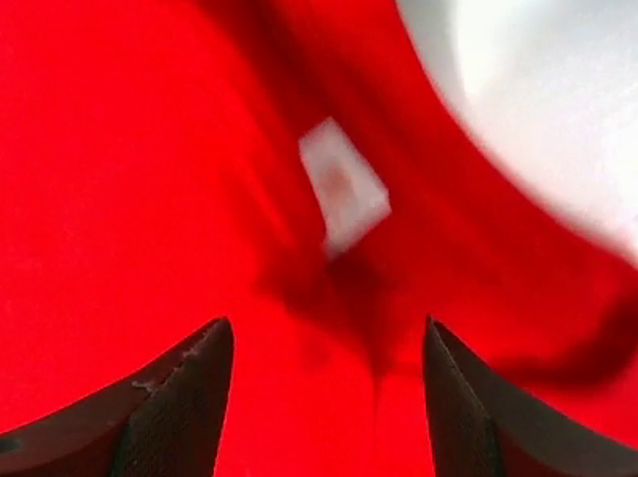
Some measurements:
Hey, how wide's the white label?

1.7 cm.

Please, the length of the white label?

3.1 cm.

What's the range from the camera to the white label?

15.9 cm.

